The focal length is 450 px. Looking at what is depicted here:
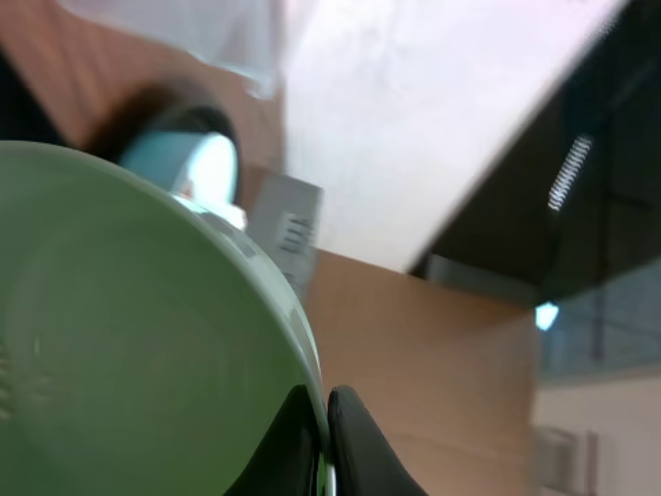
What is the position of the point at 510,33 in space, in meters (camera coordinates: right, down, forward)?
(0.208, -0.249, 0.519)

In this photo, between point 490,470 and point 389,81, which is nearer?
point 389,81

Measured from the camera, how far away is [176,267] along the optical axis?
0.117m

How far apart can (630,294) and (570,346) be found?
0.491 m

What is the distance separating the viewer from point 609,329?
2.442 metres

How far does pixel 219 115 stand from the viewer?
40.4cm

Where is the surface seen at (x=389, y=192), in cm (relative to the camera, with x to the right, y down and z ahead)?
(11.8, -11.3, 91.2)

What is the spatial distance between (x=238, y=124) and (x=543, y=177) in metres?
1.041

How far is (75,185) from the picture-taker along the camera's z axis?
10.5cm

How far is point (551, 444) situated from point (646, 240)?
1.382 meters

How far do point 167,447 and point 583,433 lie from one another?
3092 mm

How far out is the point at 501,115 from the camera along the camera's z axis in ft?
2.103

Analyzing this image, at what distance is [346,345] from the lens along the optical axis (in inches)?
47.65

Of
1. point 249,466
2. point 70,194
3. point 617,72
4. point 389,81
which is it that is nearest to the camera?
point 249,466

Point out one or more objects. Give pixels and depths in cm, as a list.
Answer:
- bowl [72,317]: 12.2 cm

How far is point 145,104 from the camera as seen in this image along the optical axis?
30.2 centimetres

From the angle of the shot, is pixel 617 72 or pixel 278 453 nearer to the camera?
pixel 278 453

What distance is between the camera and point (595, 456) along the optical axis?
8.320ft
